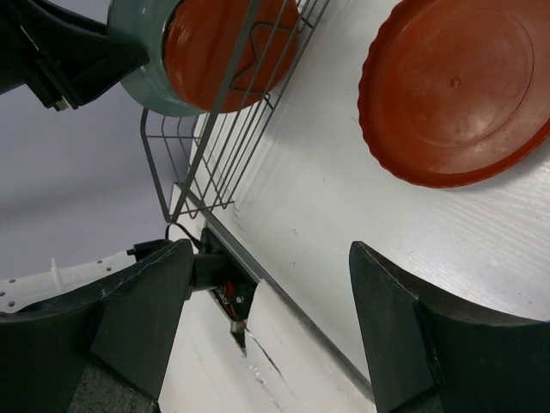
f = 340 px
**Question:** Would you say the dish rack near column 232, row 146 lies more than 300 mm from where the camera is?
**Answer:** Yes.

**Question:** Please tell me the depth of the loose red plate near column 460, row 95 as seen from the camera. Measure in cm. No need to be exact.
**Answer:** Approximately 26 cm.

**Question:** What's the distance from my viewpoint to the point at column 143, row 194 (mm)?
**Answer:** Approximately 758 mm.

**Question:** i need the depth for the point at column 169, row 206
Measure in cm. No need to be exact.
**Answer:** Approximately 81 cm.

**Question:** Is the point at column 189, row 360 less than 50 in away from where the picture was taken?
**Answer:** Yes.

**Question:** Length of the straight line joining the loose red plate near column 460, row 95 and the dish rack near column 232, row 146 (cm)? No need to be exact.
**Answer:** Approximately 38 cm.

